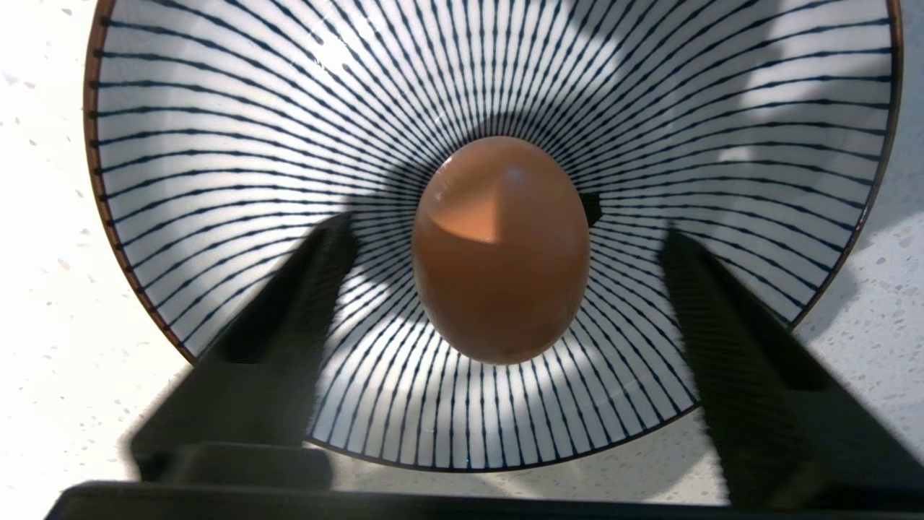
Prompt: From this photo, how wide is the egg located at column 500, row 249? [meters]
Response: About 0.040 m.

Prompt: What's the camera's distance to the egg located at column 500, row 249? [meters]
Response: Somewhere near 0.097 m.

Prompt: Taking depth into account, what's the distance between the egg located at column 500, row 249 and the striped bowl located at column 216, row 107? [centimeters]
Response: It's about 7.4 cm.

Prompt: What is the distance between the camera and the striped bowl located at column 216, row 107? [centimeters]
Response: 10.8 cm or so.

